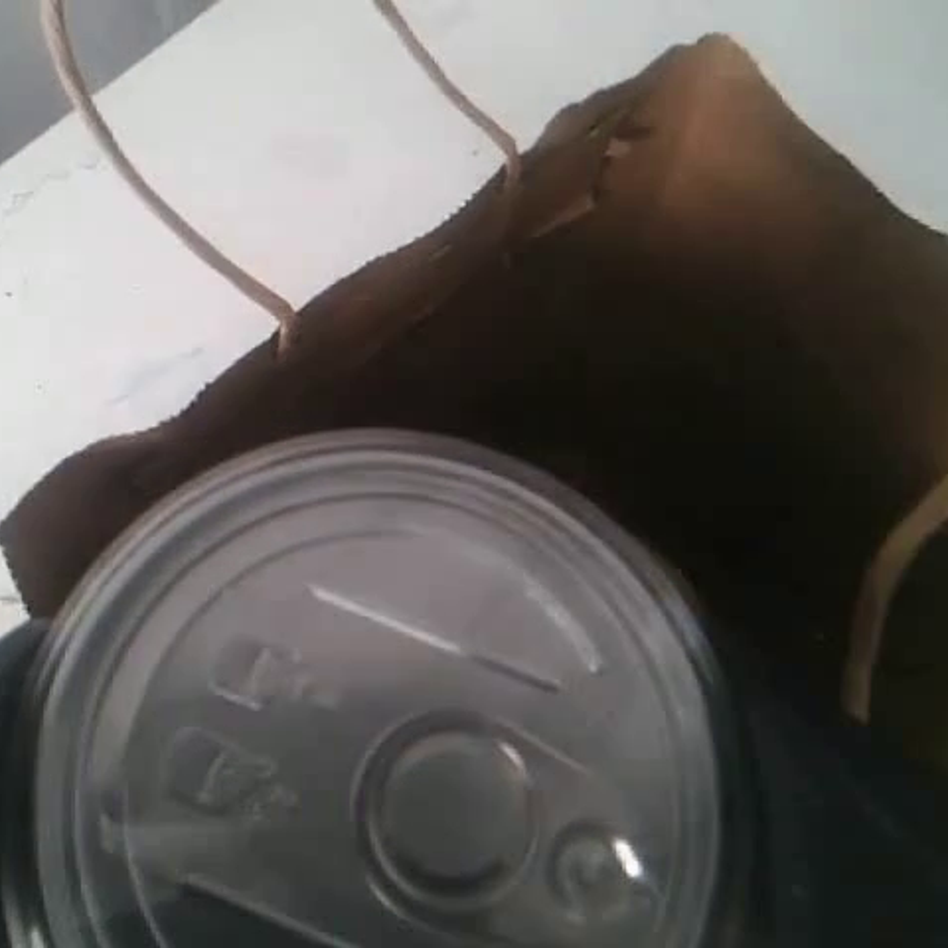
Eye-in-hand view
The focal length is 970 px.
Input: Would you say the brown bag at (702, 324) is less than 5 in from the gripper's fingertips?
Output: No.
